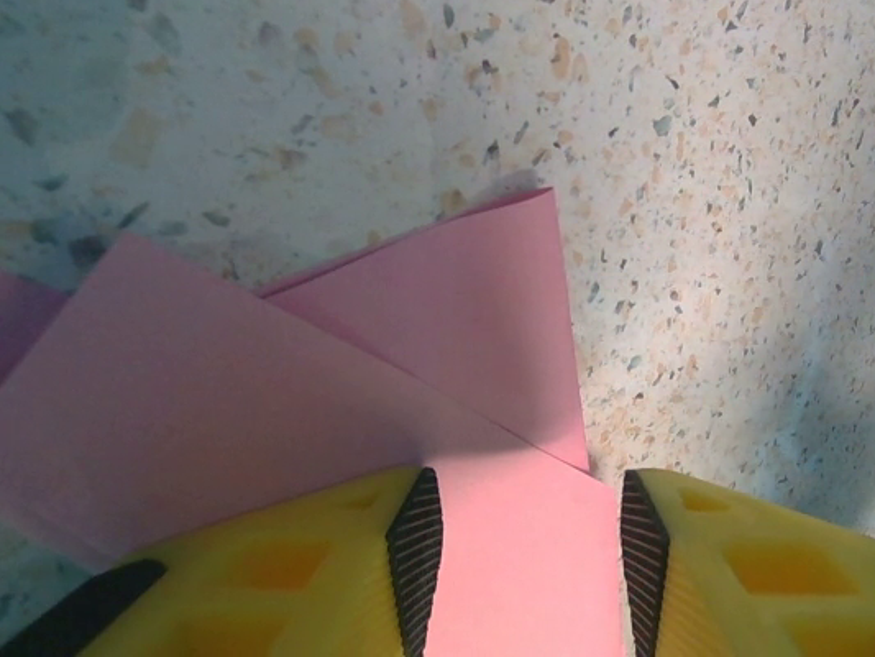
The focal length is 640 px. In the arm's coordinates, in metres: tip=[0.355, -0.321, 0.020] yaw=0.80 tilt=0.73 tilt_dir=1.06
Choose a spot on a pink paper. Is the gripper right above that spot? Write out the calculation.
Pink paper: pixel (178, 406)
Where the gripper would land: (485, 465)
Gap right in the image ≈ -0.041 m
Gap up in the image ≈ 0.025 m
Image right, in the arm's axes = (cos(yaw), sin(yaw)) = (cos(0.80), sin(0.80)) = (0.697, 0.717)
Image up, in the arm's axes = (-sin(yaw), cos(yaw)) = (-0.717, 0.697)
Move = gap right × image right + gap up × image up = -0.041 × (0.697, 0.717) + 0.025 × (-0.717, 0.697) = (-0.047, -0.012) m
New position = tip + move = (0.355, -0.321) + (-0.047, -0.012) = (0.308, -0.333) m
Length of the move = √((-0.047)² + (-0.012)²) = 0.049 m
Lined up (within 0.02 m)? 0.049 ≥ 0.02, so no
